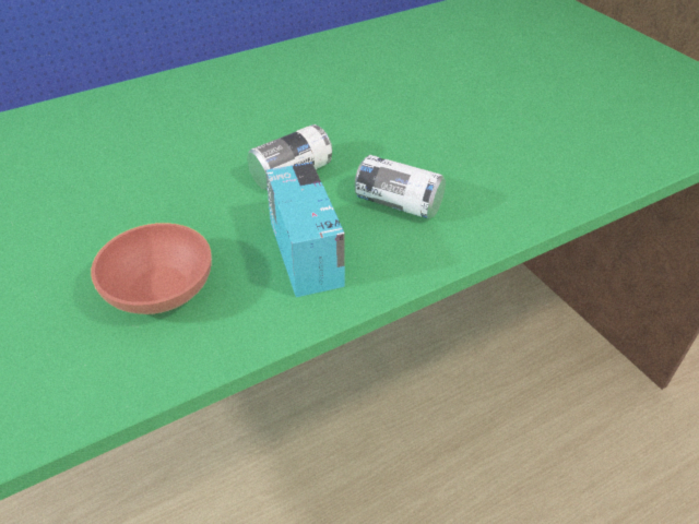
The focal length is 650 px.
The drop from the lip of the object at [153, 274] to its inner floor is 4 cm.
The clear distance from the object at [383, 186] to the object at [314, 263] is 6 cm.
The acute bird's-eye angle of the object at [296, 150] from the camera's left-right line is 37 deg.
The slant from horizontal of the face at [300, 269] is 90 deg.
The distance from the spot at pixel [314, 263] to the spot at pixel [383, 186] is 19 cm.
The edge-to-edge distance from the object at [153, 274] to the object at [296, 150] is 16 cm.
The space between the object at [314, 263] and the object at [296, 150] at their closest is 6 cm.
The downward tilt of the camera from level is 44 deg.
